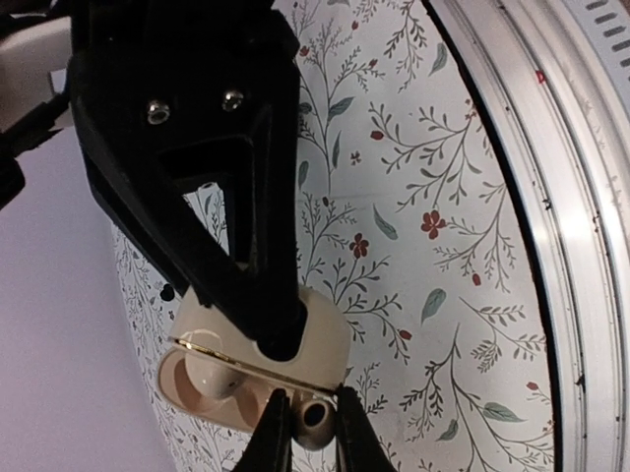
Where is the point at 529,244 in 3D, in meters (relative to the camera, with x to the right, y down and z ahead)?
(0.137, 0.008, 0.182)

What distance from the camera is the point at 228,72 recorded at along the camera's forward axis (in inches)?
3.29

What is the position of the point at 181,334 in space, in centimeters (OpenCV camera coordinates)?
(-3.3, 2.6, 7.8)

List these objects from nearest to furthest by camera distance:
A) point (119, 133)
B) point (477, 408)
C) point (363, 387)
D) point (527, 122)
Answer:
1. point (119, 133)
2. point (527, 122)
3. point (477, 408)
4. point (363, 387)

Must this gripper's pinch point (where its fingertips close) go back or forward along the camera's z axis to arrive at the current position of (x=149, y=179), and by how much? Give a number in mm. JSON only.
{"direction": "back", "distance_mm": 22}

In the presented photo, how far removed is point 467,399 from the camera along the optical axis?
0.685 feet

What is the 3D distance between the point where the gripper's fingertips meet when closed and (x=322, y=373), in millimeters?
14

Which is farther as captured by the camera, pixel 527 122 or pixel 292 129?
pixel 527 122

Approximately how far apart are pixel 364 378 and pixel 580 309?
17.9 centimetres

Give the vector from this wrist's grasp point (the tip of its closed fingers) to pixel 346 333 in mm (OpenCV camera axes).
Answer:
(11, -20, 7)

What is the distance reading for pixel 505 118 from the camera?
18.5 cm

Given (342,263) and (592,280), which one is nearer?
(592,280)

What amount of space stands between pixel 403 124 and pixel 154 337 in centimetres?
53.0

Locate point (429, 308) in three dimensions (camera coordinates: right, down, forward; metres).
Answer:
(0.084, 0.055, 0.227)

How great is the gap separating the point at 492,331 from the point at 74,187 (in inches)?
31.71

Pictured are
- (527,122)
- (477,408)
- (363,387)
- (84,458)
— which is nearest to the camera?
(527,122)

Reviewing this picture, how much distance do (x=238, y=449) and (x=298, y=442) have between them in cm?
43.7

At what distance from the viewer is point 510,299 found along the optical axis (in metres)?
0.19

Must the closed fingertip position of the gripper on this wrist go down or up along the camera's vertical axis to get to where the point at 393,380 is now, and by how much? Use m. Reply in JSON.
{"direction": "down", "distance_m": 0.068}

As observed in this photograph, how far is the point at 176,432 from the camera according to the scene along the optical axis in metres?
0.53

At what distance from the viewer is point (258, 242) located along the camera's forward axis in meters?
0.09

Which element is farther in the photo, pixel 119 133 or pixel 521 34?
pixel 521 34

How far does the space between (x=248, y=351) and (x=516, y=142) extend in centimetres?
19.9

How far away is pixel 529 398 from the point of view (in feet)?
0.59

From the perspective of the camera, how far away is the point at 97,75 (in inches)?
2.50

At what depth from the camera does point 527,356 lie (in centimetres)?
18.2

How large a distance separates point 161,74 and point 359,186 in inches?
7.91
